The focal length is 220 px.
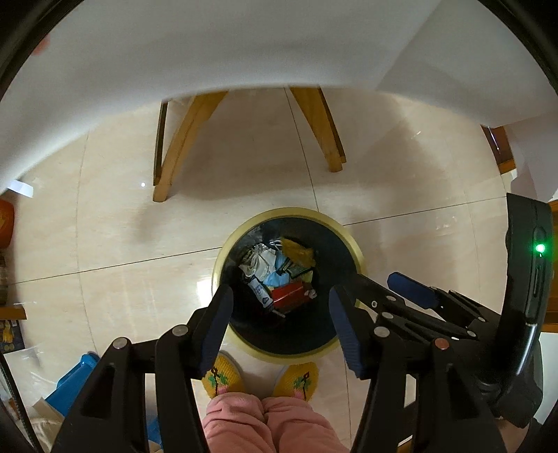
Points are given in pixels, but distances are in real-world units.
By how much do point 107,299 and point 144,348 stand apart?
0.61m

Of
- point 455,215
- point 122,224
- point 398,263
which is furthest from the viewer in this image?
point 455,215

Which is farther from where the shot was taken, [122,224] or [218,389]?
[122,224]

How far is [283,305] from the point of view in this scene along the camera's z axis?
0.47 metres

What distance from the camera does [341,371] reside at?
20.64 inches

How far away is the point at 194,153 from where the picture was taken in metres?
0.55

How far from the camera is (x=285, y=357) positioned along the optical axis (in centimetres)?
28.4

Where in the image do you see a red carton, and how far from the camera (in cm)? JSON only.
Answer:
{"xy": [288, 294], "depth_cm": 47.6}

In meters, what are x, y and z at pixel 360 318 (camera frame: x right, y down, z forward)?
(0.036, 0.036, 0.084)

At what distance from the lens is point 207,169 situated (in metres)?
0.55

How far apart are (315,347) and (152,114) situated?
2.606 feet

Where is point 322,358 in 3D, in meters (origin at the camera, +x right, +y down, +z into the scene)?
(0.124, 0.345, 0.524)

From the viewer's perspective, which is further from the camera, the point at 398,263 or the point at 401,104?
the point at 401,104

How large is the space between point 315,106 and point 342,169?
0.34 m

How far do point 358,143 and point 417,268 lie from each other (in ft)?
1.51

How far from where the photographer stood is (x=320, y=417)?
1.140 ft

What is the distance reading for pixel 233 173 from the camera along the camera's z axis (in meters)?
0.56

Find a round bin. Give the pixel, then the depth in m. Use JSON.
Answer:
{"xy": [289, 212], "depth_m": 0.317}

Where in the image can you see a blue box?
(77, 376)

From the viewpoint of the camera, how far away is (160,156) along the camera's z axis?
0.37 meters
